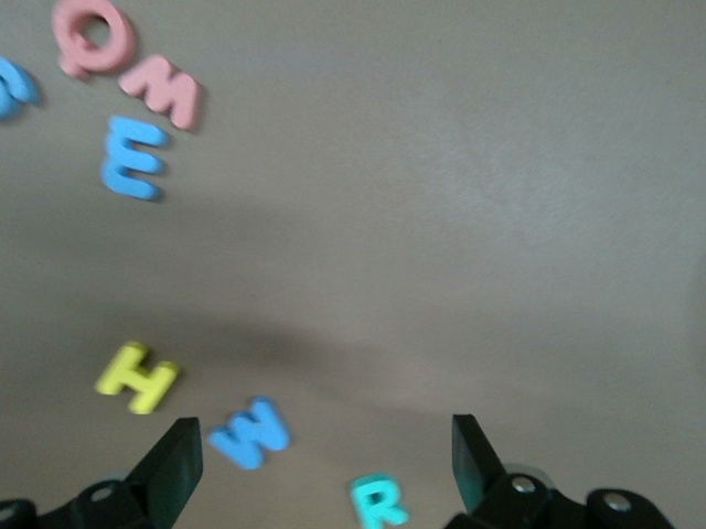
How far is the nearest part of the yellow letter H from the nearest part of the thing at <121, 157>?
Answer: 7.7 cm.
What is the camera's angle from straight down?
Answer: 10 degrees.
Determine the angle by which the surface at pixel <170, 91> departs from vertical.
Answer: 88 degrees.
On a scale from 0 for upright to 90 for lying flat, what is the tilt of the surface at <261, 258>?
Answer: 90 degrees.
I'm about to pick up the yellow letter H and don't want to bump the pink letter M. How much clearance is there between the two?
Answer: 11.5 cm.
